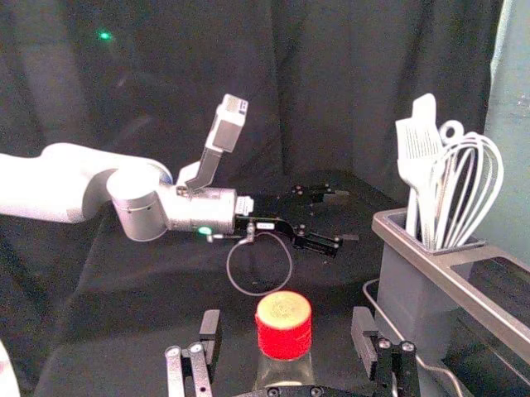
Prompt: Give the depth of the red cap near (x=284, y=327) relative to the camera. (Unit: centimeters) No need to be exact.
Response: 16 cm

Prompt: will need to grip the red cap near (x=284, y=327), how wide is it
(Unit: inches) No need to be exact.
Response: 1 in

